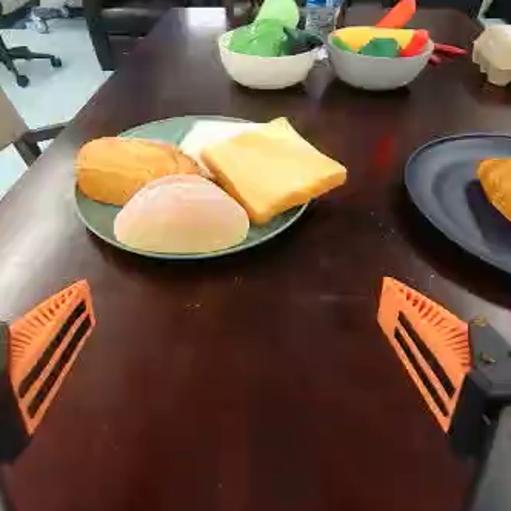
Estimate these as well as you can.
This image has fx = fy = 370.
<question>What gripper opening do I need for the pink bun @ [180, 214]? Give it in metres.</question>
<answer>About 0.068 metres across.</answer>
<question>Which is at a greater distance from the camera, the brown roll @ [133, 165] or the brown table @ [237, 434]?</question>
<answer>The more distant is the brown roll.</answer>
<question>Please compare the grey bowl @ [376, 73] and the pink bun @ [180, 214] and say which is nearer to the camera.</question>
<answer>The pink bun, I think.</answer>
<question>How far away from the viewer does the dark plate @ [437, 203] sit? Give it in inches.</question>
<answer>That's 14.8 inches.</answer>
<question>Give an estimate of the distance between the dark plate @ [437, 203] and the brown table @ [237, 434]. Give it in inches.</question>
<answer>Roughly 11.7 inches in a straight line.</answer>
